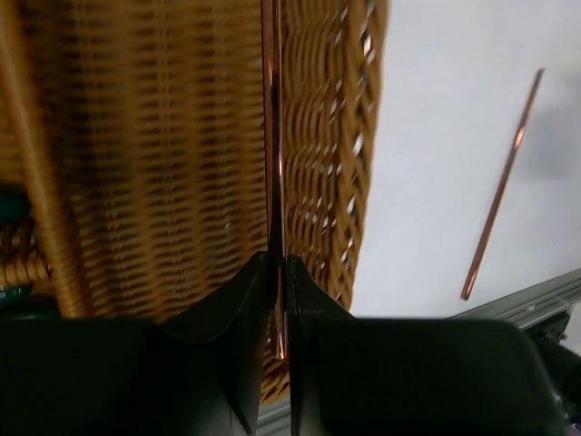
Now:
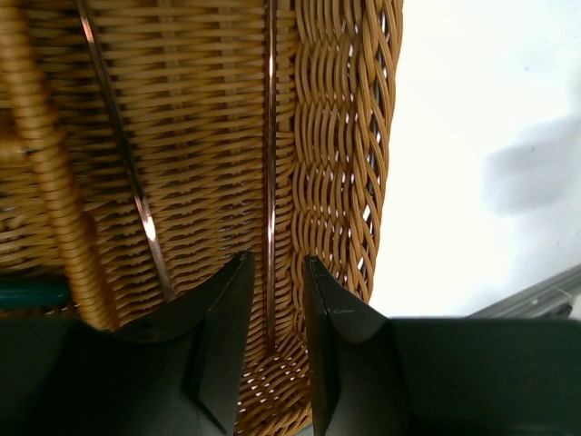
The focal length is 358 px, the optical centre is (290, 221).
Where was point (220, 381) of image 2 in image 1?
on the gripper
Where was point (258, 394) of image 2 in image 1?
hidden
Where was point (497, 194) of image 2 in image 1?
[492, 179]
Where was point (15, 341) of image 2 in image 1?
on the gripper
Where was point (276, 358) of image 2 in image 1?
hidden
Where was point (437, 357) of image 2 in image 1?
on the gripper
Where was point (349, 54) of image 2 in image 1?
out of view
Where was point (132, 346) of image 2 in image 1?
on the gripper
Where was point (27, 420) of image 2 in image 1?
on the gripper
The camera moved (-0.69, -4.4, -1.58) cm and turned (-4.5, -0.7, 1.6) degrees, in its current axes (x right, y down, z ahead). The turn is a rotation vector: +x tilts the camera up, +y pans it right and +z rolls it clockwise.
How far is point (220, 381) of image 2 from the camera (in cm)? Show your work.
In image 1: it moves with the camera, so can't triangulate
Depth ≈ 8.5 cm
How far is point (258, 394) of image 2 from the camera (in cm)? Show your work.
In image 1: hidden, so can't triangulate
Depth ≈ 22.2 cm
